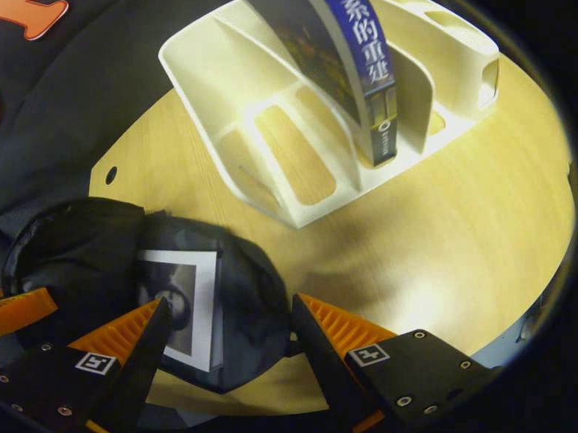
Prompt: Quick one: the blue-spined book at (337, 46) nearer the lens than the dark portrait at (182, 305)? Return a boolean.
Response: true

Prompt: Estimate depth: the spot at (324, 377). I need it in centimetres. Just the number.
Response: 8.8

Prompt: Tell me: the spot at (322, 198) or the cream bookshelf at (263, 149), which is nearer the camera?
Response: spot at (322, 198)

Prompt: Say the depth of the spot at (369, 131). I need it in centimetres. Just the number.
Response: 17.2

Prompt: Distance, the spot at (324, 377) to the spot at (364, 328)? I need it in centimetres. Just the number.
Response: 3.5

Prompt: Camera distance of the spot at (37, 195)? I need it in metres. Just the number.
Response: 0.480

